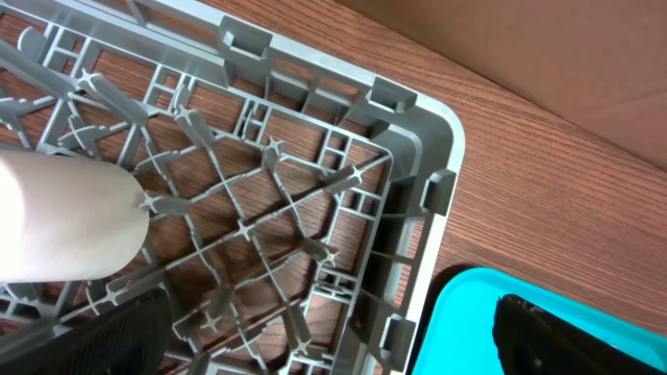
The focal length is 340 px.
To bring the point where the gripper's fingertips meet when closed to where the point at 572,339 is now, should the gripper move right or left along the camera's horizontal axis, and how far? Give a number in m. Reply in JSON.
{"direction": "right", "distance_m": 0.049}

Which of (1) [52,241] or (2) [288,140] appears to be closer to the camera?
(1) [52,241]

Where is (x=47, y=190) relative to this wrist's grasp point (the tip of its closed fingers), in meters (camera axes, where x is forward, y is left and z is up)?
(0.053, 0.126, 0.033)

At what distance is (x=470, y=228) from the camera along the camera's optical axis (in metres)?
0.324

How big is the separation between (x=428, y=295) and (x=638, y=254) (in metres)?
0.253

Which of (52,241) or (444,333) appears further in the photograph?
(444,333)

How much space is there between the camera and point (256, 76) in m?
0.247

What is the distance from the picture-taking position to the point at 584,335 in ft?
0.226

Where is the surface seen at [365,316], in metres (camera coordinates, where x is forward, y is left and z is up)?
(0.262, -0.024, -0.099)

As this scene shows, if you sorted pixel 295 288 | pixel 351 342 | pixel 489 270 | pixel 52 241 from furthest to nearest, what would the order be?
pixel 489 270
pixel 295 288
pixel 351 342
pixel 52 241

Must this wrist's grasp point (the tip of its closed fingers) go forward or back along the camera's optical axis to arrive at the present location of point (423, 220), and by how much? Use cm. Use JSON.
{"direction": "forward", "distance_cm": 13.1}

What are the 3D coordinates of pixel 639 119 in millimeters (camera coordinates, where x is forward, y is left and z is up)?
(318, -290, 66)

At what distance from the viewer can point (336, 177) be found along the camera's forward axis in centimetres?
25.1

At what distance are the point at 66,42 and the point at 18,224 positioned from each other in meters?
0.182

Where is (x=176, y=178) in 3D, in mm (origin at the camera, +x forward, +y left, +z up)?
(270, 126, 8)

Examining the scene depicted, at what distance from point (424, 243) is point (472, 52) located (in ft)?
0.690

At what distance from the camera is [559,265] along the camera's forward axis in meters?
0.342

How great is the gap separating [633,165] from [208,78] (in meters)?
0.449

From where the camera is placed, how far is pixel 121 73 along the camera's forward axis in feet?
0.874

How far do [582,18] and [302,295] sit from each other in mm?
296

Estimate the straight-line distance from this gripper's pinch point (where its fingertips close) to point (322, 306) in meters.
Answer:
0.201

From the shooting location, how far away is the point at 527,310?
0.266 ft

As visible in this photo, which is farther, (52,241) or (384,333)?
(384,333)

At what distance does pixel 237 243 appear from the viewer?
0.274m

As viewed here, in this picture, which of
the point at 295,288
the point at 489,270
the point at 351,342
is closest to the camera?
the point at 351,342

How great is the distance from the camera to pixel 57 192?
0.153 metres

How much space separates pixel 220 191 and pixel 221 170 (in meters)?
0.019
